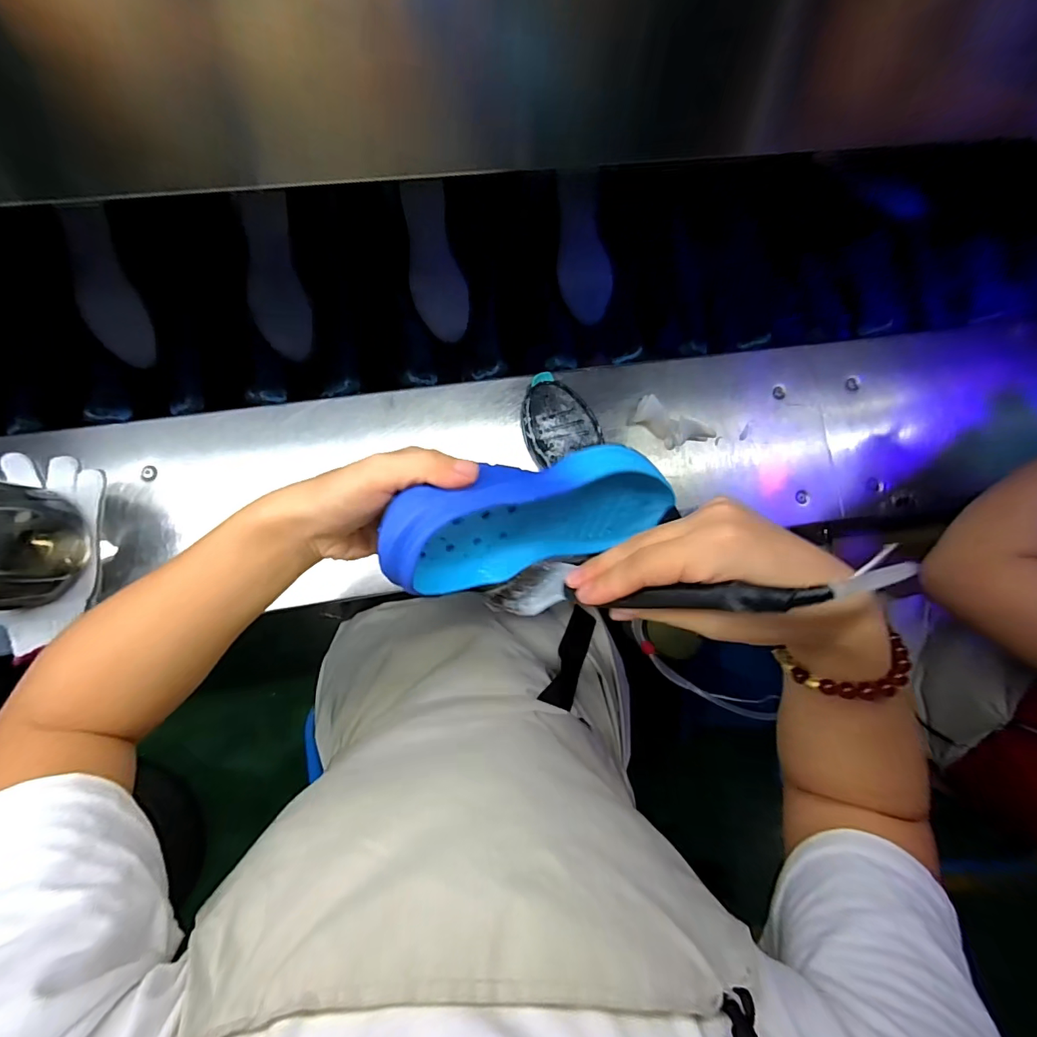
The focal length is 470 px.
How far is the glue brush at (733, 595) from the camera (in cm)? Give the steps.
Edges: (488, 597), (918, 573)
True size across the view ~ 21.6 cm
Apparent size = sqrt((918 - 488)**2 + (597 - 573)**2) = 431 px
Depth = focal length * true size / apparent size = 470 * 21.6 / 431 = 23.6 cm
